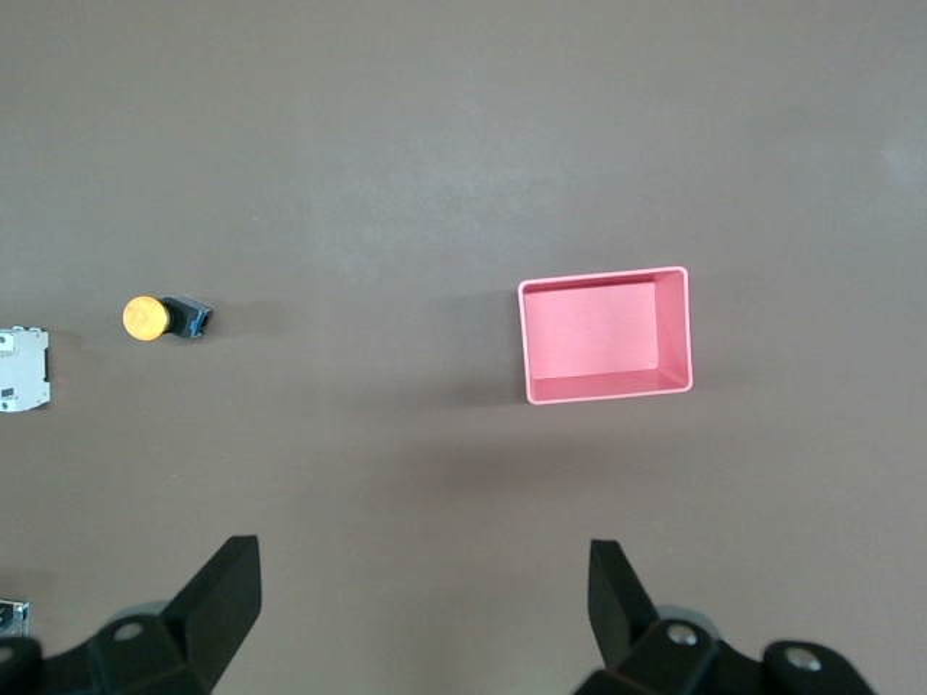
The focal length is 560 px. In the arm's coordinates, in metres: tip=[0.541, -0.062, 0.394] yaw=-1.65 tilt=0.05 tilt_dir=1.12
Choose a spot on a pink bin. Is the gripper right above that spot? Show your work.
Pink bin: at (603, 336)
Going straight down, the gripper lands at: (470, 370)
Gap right in the image ~ 0.131 m
Gap up in the image ~ 0.033 m
Image right, in the arm's axes = (cos(yaw), sin(yaw)) = (cos(-1.65), sin(-1.65)) = (-0.079, -0.997)
Image up, in the arm's axes = (-sin(yaw), cos(yaw)) = (0.997, -0.079)
Move = gap right * image right + gap up * image up = 0.131 * (-0.079, -0.997) + 0.033 * (0.997, -0.079) = (0.023, -0.133) m
New position = tip + move = (0.541, -0.062) + (0.023, -0.133) = (0.564, -0.195) m
Distance to move = sqrt(0.023**2 + (-0.133)**2) = 0.135 m
Lined up (within 0.02 m)? 0.135 >= 0.02, so no
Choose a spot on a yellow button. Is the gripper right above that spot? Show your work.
Yellow button: at (147, 319)
Going straight down, the gripper lands at: (470, 370)
Gap right in the image ~ -0.280 m
Gap up in the image ~ 0.057 m
Image right, in the arm's axes = (cos(yaw), sin(yaw)) = (cos(-1.65), sin(-1.65)) = (-0.079, -0.997)
Image up, in the arm's axes = (-sin(yaw), cos(yaw)) = (0.997, -0.079)
Move = gap right * image right + gap up * image up = -0.280 * (-0.079, -0.997) + 0.057 * (0.997, -0.079) = (0.079, 0.275) m
New position = tip + move = (0.541, -0.062) + (0.079, 0.275) = (0.620, 0.213) m
Distance to move = sqrt(0.079**2 + 0.275**2) = 0.286 m
Lined up (within 0.02 m)? 0.286 >= 0.02, so no
